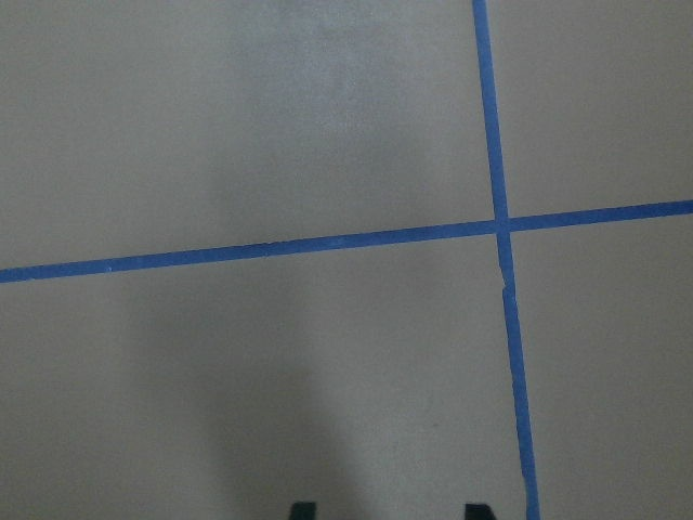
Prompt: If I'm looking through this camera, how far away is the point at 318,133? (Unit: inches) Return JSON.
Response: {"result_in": 14.6}

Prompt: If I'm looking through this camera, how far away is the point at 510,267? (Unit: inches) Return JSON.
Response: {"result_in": 14.4}

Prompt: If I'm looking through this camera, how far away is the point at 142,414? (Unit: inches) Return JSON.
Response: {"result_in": 14.5}

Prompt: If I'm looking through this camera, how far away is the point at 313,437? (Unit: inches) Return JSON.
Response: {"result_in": 14.5}

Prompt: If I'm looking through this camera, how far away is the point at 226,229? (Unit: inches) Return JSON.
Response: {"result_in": 14.5}

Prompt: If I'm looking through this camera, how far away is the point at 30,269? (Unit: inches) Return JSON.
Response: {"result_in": 14.5}

